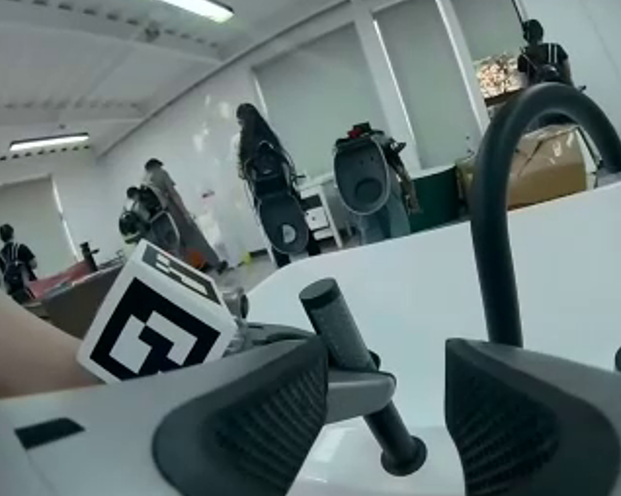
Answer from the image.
Which object has the greater depth, the spot at pixel [116, 125] or the spot at pixel [334, 8]? Answer: The spot at pixel [116, 125].
Is the spot at pixel [471, 38] farther from the camera than the spot at pixel [436, 315]? (Y/N) Answer: Y.
Please report the distance between the lens and the spot at pixel [209, 207]. Answer: 5.26 metres.
Which has the lower depth value, the spot at pixel [289, 0] or the spot at pixel [297, 129]? Answer: The spot at pixel [289, 0].
What is the true 3D distance from the spot at pixel [436, 315] to the spot at pixel [209, 207]? Answer: 5.08 metres.
Work out how far the spot at pixel [297, 129] is from the spot at pixel [334, 8]. Answer: 1.90 metres.
